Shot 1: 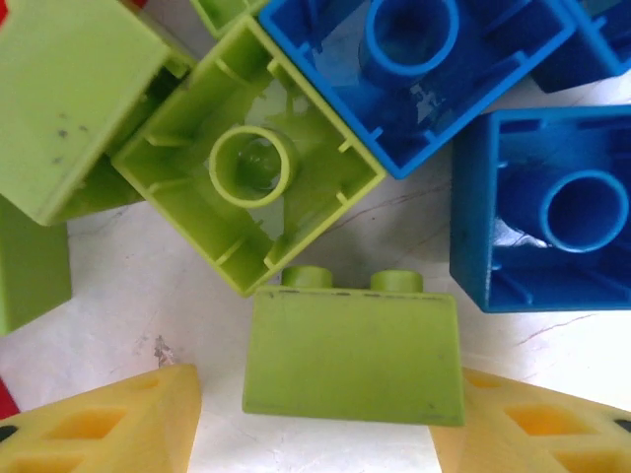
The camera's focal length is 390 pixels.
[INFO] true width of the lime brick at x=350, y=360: 1.9 cm
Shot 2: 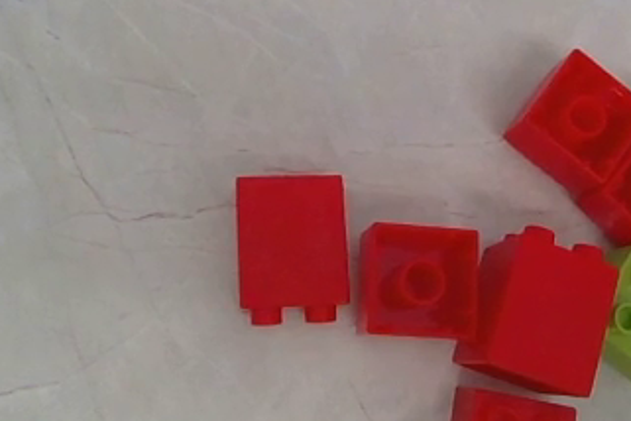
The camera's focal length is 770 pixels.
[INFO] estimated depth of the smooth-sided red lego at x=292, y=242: 22.3 cm
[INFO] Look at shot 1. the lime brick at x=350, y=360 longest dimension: 3.3 cm
